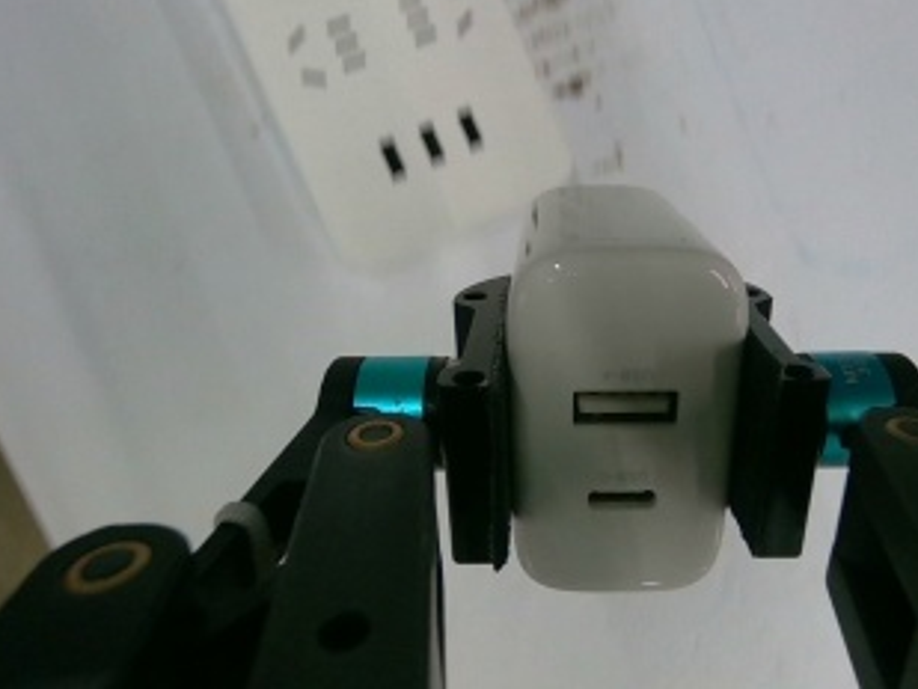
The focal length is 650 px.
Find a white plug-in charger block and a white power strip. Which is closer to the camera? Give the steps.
White plug-in charger block: at (628, 304), depth ≈ 8.6 cm
White power strip: at (402, 93), depth ≈ 21.4 cm
Comparison: 8.6 < 21.4
Closer: white plug-in charger block
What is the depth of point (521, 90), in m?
0.221
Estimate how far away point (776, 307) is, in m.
0.266
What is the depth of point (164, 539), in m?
0.060
